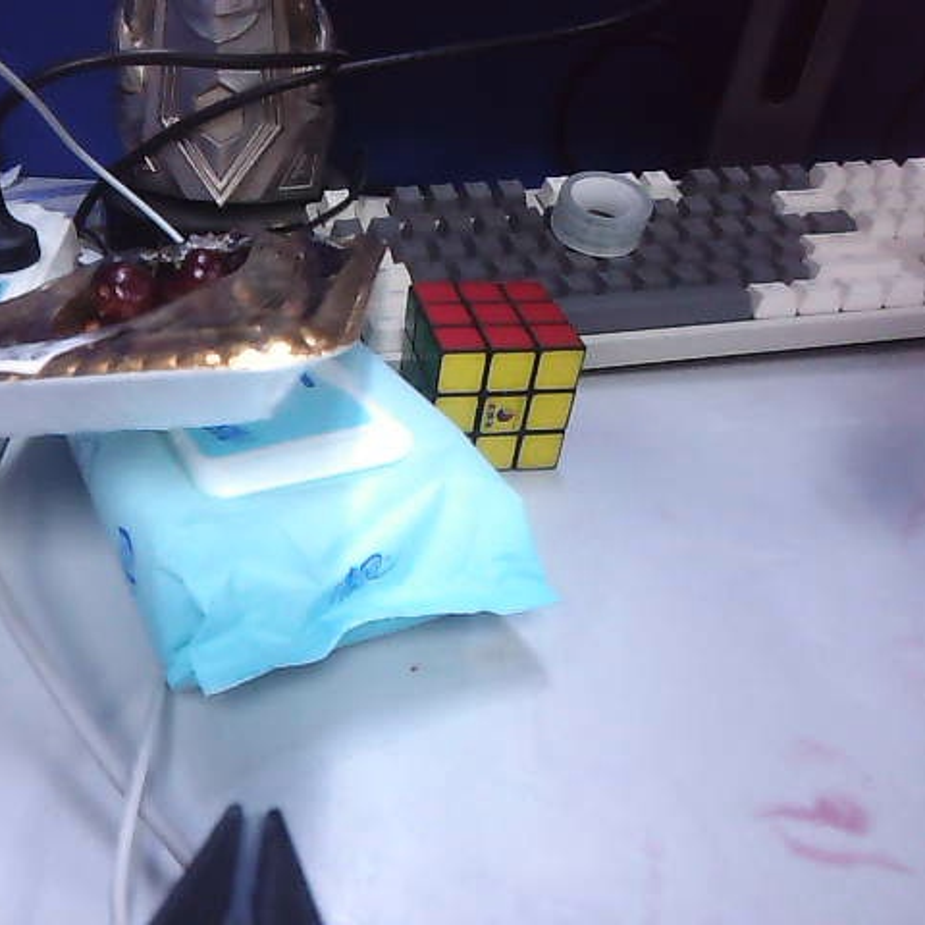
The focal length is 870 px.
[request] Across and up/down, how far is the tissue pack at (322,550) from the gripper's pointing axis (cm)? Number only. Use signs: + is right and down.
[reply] [0.3, 6.3]
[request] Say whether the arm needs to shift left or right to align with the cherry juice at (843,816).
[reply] right
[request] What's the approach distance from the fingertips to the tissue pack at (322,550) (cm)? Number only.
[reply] 14.1
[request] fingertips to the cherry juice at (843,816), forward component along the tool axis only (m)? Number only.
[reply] 0.096
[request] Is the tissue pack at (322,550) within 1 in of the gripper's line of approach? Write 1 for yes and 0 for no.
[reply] 0
